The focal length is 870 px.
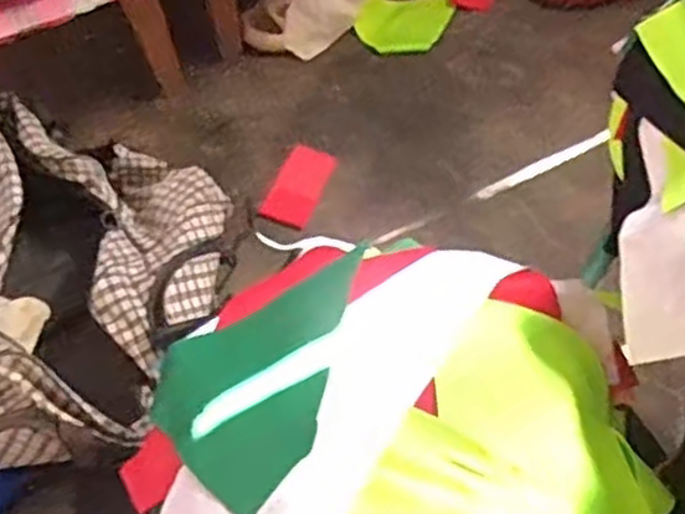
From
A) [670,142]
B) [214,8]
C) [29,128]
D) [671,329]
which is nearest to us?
[671,329]

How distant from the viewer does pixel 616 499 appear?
1.994 feet

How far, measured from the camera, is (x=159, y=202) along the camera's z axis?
43.70 inches

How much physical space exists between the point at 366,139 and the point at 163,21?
1.081ft

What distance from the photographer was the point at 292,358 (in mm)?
651

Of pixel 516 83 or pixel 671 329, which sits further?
pixel 516 83

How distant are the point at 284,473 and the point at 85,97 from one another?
0.75 meters

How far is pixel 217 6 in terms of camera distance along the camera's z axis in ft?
4.22

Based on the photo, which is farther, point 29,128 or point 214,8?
point 214,8

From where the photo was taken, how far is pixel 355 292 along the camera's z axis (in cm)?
68.5

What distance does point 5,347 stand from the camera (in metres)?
0.93

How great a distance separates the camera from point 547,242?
1117 millimetres

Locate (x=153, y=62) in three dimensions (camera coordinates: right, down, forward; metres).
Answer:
(-0.262, -0.268, 1.198)

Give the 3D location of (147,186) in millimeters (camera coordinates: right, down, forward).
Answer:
(-257, -92, 1142)

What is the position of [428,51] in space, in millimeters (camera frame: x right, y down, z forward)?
(133, -317, 1350)

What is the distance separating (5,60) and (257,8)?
38.9 centimetres

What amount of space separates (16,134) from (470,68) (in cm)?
66.3

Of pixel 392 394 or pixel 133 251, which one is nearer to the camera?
pixel 392 394

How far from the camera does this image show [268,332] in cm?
67.9

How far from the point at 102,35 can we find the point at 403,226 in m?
0.48

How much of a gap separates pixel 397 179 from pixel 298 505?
0.70 metres

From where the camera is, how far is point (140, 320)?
3.174 ft

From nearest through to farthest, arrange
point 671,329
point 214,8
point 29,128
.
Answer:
point 671,329 < point 29,128 < point 214,8
